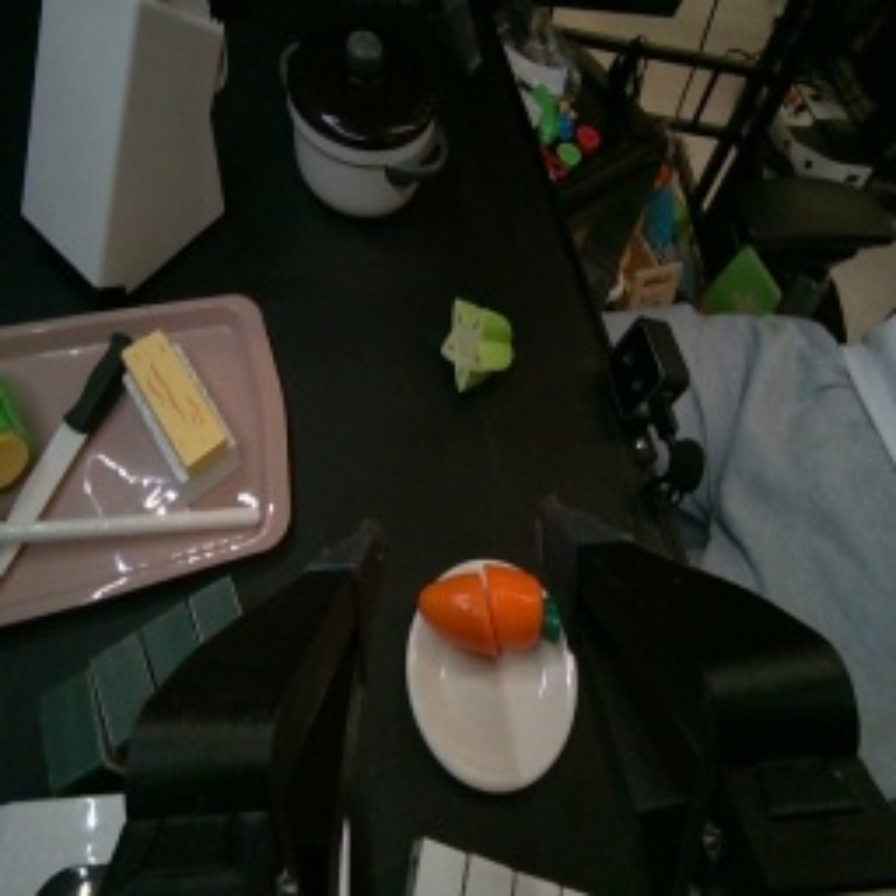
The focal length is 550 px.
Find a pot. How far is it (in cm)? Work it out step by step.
Position in the image: (365, 148)
Edge pixels: (294, 133), (436, 109)
Size in the image = sqrt((436 - 294)**2 + (133 - 109)**2) = 144 px
Physical size ~ 8.7 cm
Distance = focal length * physical size / size in the image = 550 * 8.7 / 144 = 33.2 cm
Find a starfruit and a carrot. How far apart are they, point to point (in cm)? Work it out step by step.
Starfruit: pixel (481, 341), depth ~ 31.4 cm
Carrot: pixel (488, 610), depth ~ 24.6 cm
Gap across the image ~ 10.1 cm
Depth gap = 31.4 - 24.6 = 6.8 cm
Total distance = sqrt(gap across the image**2 + depth gap**2) = sqrt(10.1**2 + 6.8**2) = 12.2 cm
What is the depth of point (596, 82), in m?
0.736
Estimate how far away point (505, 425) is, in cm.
32.4
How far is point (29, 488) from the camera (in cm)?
24.9
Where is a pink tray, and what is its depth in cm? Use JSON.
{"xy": [159, 558], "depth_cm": 25.3}
